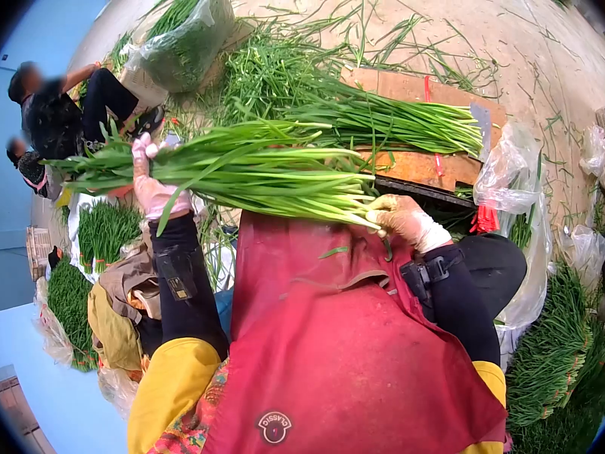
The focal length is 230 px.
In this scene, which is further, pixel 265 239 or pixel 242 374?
pixel 265 239

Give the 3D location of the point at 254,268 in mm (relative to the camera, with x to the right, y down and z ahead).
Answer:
(-84, 74, 402)

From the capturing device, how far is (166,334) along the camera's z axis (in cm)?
29.4

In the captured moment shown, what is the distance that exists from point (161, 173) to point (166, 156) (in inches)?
1.09

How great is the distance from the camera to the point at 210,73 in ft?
3.17

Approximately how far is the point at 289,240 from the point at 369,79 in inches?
18.71

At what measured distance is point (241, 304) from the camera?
39.1cm

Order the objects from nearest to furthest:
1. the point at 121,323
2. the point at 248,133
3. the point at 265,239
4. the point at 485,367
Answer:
the point at 485,367 → the point at 248,133 → the point at 265,239 → the point at 121,323

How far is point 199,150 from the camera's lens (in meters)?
0.29

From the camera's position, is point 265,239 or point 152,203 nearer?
point 152,203

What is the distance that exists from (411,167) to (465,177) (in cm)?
14.9

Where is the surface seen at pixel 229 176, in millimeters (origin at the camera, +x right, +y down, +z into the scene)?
(-100, -68, 302)

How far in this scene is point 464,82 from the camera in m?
0.66

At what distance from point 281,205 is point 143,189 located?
0.20 meters

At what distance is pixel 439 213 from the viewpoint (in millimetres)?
634

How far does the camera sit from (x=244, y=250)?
40.5 cm

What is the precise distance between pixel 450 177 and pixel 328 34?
865mm

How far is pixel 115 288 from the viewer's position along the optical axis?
2.078ft

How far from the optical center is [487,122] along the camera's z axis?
0.43 m

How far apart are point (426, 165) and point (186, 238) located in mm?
526

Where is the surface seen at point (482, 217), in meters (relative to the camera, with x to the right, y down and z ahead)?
(0.445, -0.024, 0.451)

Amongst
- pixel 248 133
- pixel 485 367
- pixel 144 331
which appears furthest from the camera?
pixel 144 331
